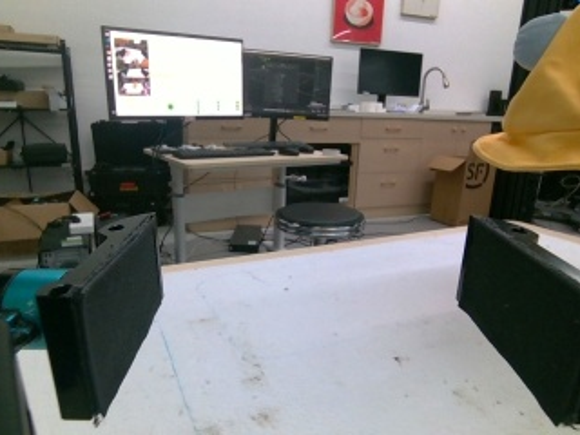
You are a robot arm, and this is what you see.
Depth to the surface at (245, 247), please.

241.8cm

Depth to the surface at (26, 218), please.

214.8cm

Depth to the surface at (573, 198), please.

378.3cm

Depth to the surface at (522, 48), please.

33.2cm

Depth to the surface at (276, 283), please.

45.9cm

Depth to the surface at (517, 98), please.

33.0cm

